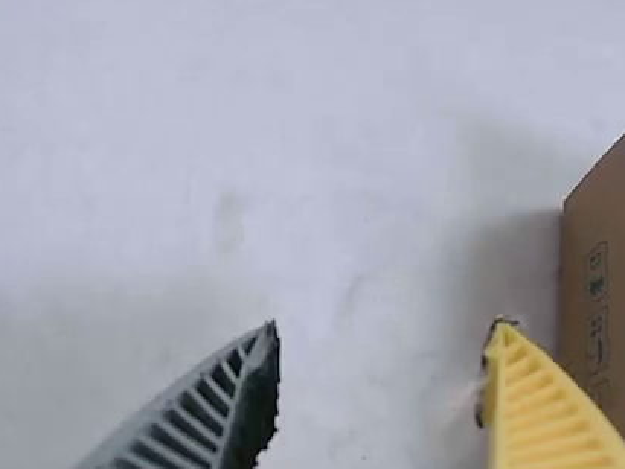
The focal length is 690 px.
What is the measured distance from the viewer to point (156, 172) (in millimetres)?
226

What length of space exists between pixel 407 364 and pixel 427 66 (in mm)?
124

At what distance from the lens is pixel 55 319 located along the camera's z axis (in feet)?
0.648

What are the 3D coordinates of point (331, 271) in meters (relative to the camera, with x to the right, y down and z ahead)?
(0.006, 0.012, 0.216)

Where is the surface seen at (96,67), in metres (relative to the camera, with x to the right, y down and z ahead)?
(-0.075, -0.058, 0.245)

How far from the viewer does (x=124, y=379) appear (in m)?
0.191

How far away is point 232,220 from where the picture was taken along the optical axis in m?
0.221

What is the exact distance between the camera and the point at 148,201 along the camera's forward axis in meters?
0.220

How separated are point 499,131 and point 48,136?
0.158 m

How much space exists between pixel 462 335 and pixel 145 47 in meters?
0.151

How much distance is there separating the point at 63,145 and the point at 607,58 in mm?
216

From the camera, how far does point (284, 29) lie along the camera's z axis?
0.268m

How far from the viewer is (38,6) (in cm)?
25.6

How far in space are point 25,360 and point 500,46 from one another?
0.689ft

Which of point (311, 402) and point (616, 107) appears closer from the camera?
point (311, 402)

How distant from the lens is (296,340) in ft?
0.667

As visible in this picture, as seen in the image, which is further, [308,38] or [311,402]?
[308,38]

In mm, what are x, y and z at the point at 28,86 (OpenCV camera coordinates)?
(-96, -50, 237)

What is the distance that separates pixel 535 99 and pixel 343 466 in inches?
6.34

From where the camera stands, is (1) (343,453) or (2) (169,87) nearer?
(1) (343,453)

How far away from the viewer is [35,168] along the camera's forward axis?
0.221m
